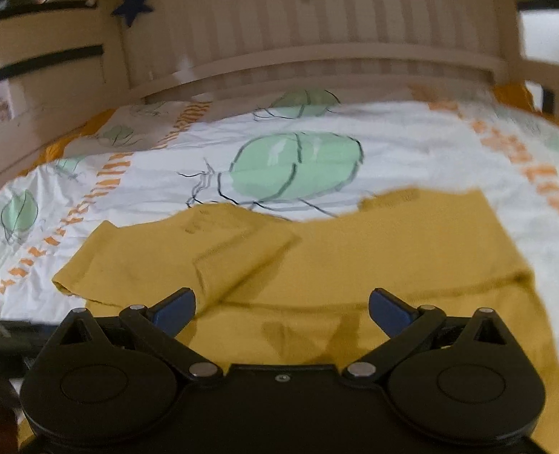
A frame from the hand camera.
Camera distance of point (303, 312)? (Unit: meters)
~0.175 meters

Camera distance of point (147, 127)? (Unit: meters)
~0.813 meters

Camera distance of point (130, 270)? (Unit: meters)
~0.246 meters

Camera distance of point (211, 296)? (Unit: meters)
~0.200 meters

